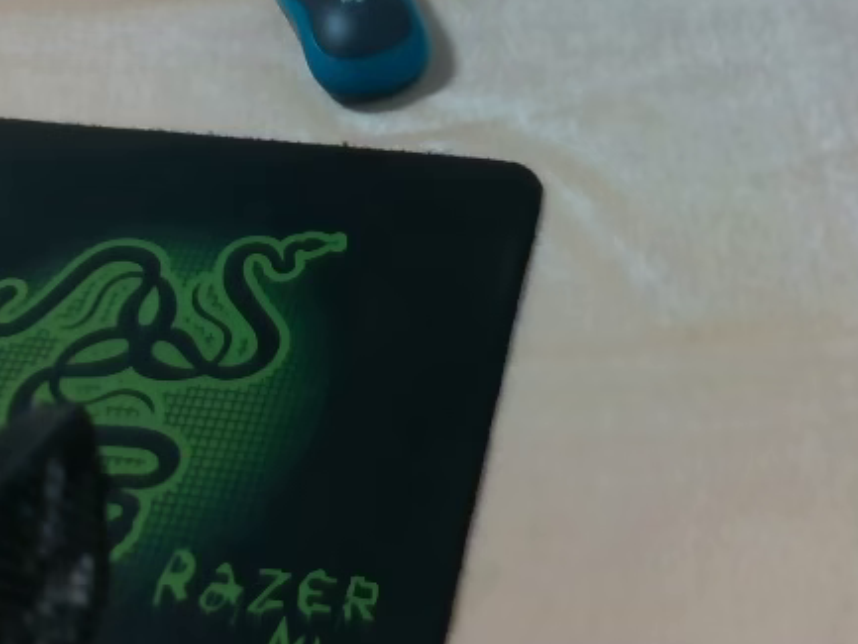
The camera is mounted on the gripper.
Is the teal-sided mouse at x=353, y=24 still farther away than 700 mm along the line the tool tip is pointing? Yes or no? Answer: no
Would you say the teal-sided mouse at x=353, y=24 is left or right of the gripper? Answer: left
